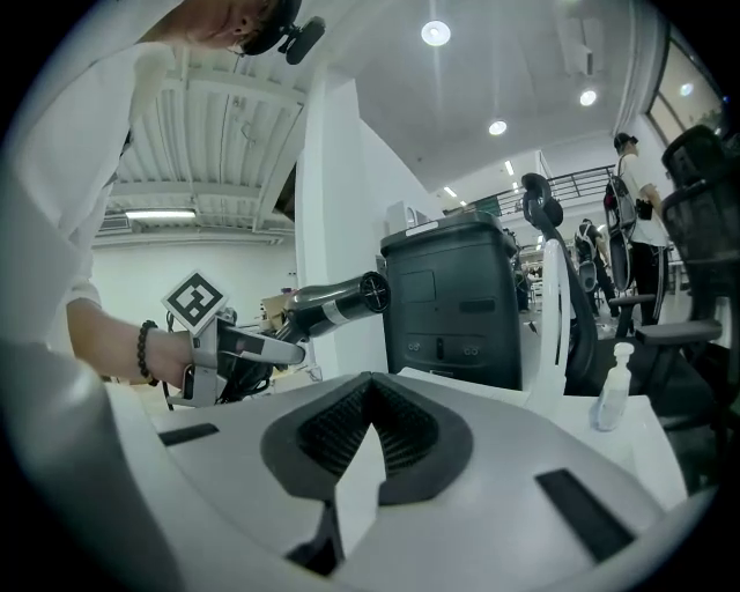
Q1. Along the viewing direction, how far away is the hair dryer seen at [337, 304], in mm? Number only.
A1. 191

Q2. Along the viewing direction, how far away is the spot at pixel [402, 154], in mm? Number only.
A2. 4410

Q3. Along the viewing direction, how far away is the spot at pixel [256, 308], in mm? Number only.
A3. 3572

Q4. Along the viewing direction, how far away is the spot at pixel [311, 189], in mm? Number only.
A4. 685

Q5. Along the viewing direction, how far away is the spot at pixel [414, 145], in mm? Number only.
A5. 4042

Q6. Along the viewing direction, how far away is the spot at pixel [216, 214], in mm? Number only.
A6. 2570

